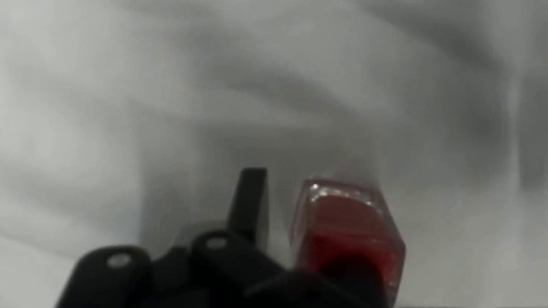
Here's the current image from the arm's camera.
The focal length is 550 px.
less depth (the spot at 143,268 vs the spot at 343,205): The spot at 143,268.
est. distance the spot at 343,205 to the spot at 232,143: 4.0 centimetres.
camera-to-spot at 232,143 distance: 17.5 centimetres.
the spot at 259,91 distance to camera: 17.0 centimetres.
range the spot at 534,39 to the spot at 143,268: 13.1 centimetres.
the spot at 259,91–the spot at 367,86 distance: 3.4 centimetres.
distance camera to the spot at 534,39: 16.3 centimetres.
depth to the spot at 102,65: 17.0 centimetres.
